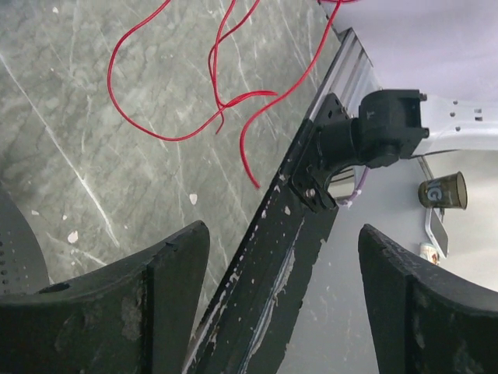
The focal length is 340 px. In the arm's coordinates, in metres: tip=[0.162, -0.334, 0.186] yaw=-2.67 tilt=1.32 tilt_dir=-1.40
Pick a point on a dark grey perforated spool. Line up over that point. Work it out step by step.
Dark grey perforated spool: pixel (7, 270)
Going straight down, the gripper lands at: (112, 251)
Offset right in the picture ~ -0.073 m
Offset up in the picture ~ -0.020 m
Picture right, in the arm's axes = (cos(yaw), sin(yaw)) = (cos(-2.67), sin(-2.67)) = (-0.891, -0.454)
Picture up, in the arm's axes = (-sin(yaw), cos(yaw)) = (0.454, -0.891)
Move = offset right * picture right + offset up * picture up = -0.073 * (-0.891, -0.454) + (-0.020) * (0.454, -0.891) = (0.056, 0.051) m
Target = tip + move = (0.162, -0.334) + (0.056, 0.051) = (0.218, -0.283) m
Length of the move = sqrt(0.056**2 + 0.051**2) = 0.076 m
Lined up to begin with (within 0.02 m)? 0.076 >= 0.02, so no
